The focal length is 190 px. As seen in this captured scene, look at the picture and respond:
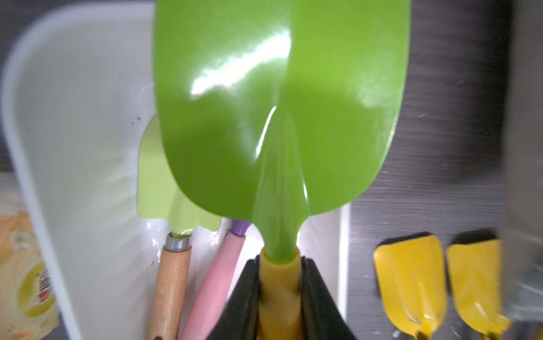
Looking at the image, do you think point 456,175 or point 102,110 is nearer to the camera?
point 102,110

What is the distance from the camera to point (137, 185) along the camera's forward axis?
0.152 meters

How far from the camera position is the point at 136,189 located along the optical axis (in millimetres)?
155

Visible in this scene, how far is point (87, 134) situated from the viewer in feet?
0.400

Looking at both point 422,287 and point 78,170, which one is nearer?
point 78,170

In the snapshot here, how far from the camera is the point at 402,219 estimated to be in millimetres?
187

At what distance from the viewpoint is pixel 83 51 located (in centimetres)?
9.4

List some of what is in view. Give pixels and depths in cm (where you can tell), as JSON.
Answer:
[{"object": "shovel", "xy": [279, 102]}, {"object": "pink handle", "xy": [211, 288], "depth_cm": 15.4}, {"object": "wooden handle", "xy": [171, 280], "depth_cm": 14.6}, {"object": "box", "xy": [58, 118], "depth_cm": 10.4}]

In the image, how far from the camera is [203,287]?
0.514 feet

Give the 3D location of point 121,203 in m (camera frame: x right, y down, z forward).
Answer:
(-0.118, 0.027, 0.145)

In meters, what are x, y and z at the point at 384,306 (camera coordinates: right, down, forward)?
(0.111, 0.135, 0.193)

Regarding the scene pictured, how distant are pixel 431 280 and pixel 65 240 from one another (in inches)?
11.48

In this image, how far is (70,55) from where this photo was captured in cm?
9.2

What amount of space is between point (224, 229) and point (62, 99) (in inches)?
5.12

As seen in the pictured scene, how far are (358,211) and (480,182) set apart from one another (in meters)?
0.126

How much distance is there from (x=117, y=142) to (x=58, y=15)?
0.083m

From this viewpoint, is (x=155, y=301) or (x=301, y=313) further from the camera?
(x=155, y=301)

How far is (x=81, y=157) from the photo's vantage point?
0.119 m
